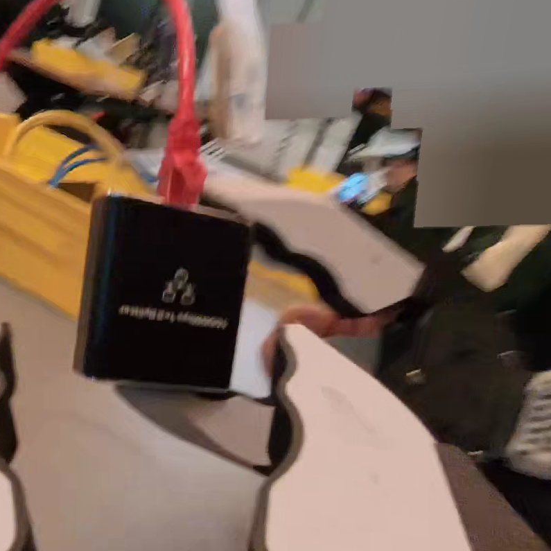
depth order the spot at <547, 310> vs the spot at <397, 293> - farther ... The spot at <547, 310>
depth order the spot at <488, 362> vs the spot at <176, 123> - farther ... The spot at <488, 362>
depth order the spot at <493, 383> vs the spot at <179, 273> - farther ... The spot at <493, 383>
camera-to-spot at <452, 265> distance ... 23.6 cm
Euclidean distance the spot at <452, 265> to the spot at <547, 310> ... 107.5 cm
